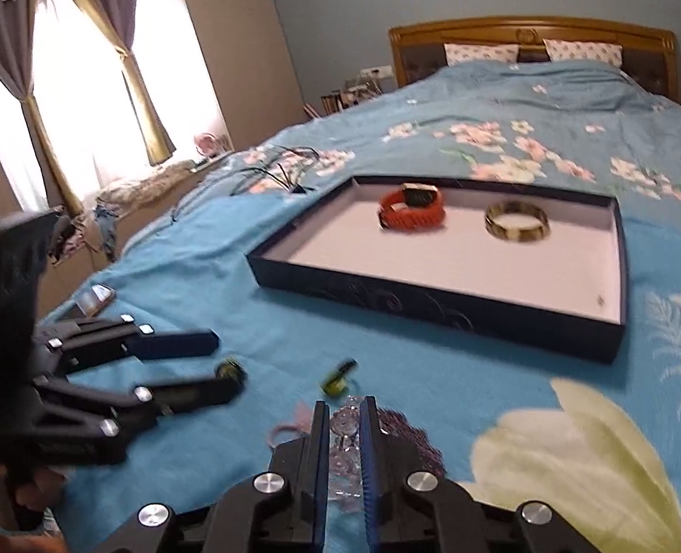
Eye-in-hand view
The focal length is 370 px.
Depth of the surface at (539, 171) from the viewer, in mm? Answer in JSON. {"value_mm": 564}
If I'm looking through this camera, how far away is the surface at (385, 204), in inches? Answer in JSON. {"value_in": 15.1}
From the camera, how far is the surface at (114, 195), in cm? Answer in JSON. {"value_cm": 196.1}
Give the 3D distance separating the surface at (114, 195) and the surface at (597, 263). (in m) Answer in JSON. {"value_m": 2.395}
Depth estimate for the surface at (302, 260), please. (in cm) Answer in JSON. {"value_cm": 35.9}
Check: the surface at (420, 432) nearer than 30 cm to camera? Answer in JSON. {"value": true}
